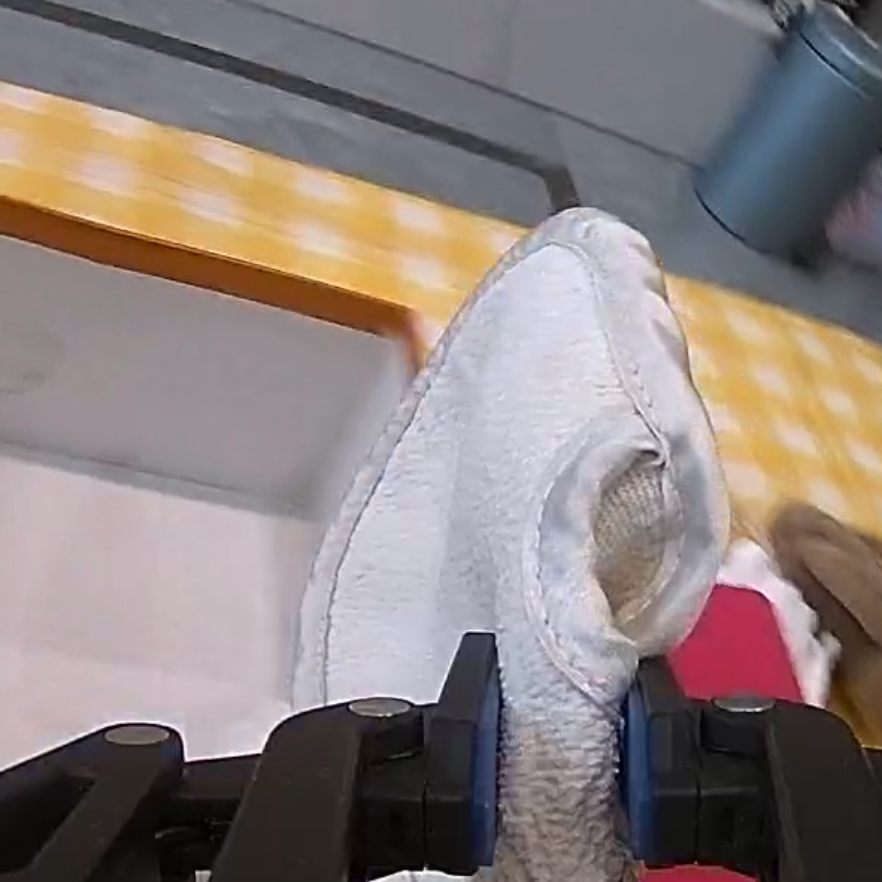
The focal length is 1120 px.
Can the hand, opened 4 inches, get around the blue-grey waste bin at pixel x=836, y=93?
No.
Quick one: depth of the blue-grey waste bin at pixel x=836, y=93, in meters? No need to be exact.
1.75 meters.
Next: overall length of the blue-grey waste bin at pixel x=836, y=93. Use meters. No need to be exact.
0.41 meters.
